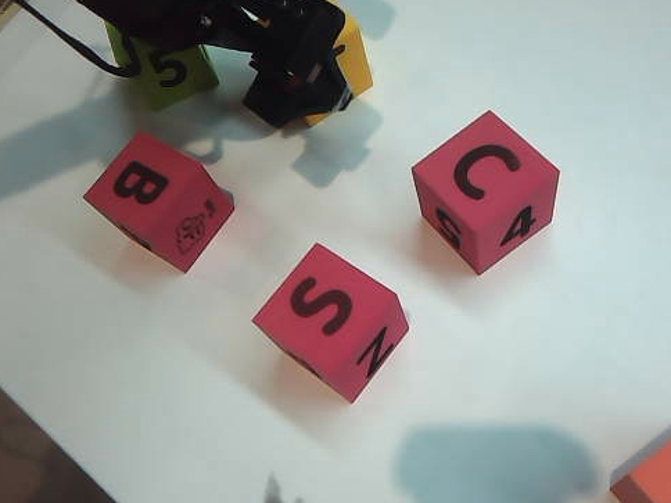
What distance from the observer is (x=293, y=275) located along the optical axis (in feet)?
1.010

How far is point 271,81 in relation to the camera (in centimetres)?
29.9

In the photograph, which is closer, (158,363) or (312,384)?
(312,384)

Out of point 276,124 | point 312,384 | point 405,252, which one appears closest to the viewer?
point 276,124

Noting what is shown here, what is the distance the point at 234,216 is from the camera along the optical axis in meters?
0.393

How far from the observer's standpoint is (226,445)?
1.081ft

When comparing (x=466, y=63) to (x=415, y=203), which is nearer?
(x=415, y=203)

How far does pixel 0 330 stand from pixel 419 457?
0.887 feet

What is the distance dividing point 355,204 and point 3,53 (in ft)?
1.087

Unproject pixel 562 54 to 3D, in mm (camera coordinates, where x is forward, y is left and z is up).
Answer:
(389, -138, 120)

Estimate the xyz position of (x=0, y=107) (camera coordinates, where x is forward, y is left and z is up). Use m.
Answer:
(0.486, 0.251, 0.108)

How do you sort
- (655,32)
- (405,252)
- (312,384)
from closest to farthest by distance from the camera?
(312,384)
(405,252)
(655,32)

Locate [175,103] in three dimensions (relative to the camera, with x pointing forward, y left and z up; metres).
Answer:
(0.446, 0.111, 0.102)

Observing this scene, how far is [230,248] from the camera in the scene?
1.256ft

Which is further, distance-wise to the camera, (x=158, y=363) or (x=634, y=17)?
(x=634, y=17)

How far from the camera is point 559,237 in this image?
1.107 feet

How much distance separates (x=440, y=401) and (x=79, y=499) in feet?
3.385

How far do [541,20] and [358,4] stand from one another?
12.4 cm

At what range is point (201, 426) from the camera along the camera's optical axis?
13.28 inches

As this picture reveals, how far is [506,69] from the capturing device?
1.291 ft

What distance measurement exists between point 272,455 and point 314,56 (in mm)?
196

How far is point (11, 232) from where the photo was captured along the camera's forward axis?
430 mm

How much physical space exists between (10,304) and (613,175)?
0.370 meters
